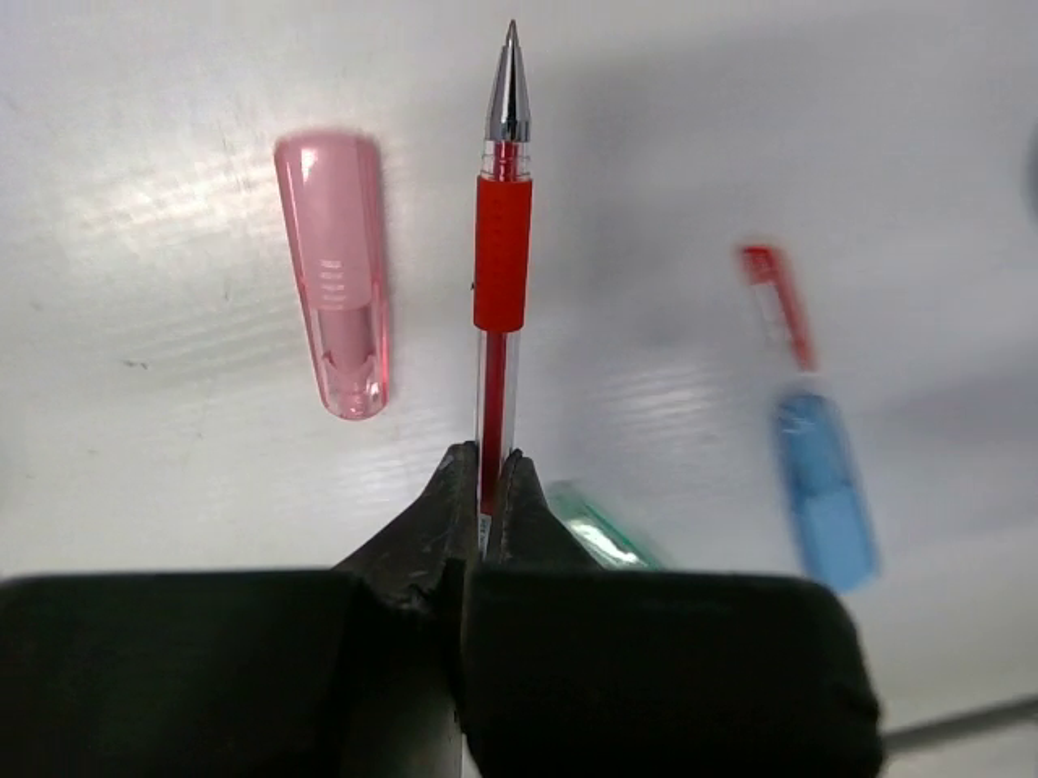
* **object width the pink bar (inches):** 1.0
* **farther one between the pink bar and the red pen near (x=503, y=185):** pink bar
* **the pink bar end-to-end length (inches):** 3.4
